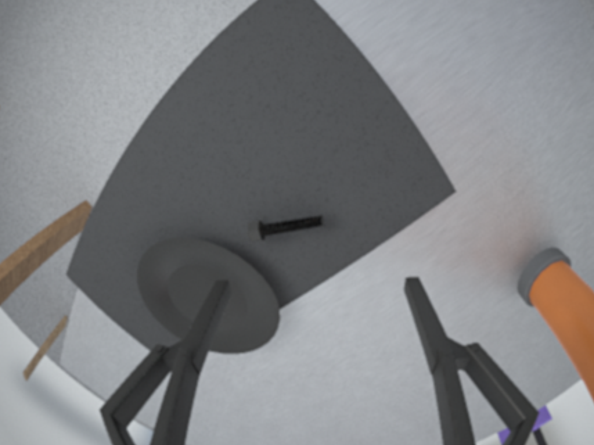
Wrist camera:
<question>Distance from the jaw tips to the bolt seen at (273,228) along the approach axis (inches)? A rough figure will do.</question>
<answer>4</answer>
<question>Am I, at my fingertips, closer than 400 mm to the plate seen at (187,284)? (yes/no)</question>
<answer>Yes.</answer>
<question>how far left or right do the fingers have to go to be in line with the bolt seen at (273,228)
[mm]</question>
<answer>left by 43</answer>
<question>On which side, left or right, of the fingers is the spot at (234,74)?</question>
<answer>left</answer>
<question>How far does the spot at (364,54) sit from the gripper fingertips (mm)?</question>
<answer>187</answer>
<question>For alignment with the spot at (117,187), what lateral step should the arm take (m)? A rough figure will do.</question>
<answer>left by 0.23</answer>
